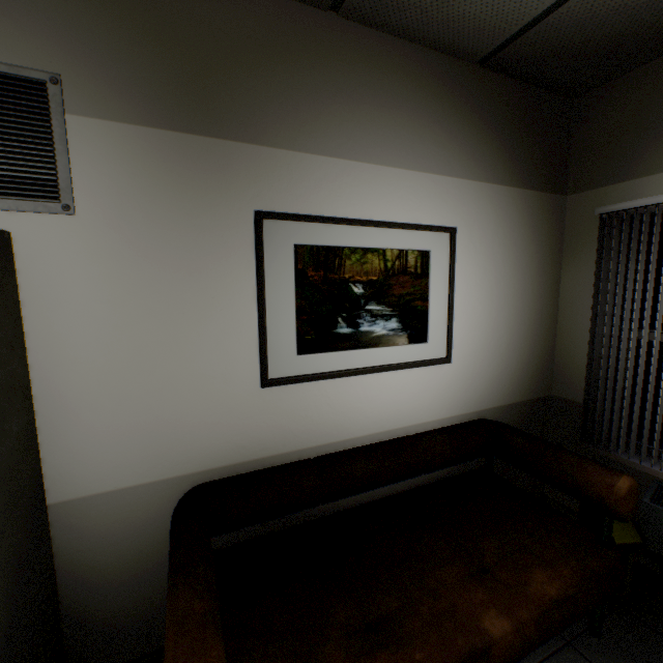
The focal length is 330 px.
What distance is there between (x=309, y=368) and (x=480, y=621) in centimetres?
132

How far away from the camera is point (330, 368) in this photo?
1.90 metres

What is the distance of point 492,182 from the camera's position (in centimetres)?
226

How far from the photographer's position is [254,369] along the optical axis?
173 cm

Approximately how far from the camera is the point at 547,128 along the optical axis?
95.1 inches

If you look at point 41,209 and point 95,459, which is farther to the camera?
point 95,459

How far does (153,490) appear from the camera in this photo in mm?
1594

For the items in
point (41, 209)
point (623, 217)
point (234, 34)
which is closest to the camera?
point (41, 209)

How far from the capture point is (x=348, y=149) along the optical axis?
71.1 inches

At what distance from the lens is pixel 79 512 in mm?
1477

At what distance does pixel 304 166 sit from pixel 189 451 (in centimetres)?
155

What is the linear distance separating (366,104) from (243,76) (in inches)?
25.9

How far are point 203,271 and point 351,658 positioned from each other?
168cm

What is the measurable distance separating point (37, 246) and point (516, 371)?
296cm

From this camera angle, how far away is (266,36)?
1572mm

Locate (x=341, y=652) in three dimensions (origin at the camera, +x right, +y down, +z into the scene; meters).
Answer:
(0.04, 1.21, 1.25)

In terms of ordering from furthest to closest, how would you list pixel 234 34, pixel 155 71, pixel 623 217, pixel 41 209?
pixel 623 217
pixel 234 34
pixel 155 71
pixel 41 209

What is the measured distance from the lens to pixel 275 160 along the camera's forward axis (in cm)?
165

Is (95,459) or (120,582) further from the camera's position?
(120,582)

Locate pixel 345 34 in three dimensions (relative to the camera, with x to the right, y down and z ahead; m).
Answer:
(0.07, -1.55, 1.73)

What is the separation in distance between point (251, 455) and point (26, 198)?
148cm

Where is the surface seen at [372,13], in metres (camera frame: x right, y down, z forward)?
(0.21, -1.61, 1.68)

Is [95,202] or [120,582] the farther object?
[120,582]
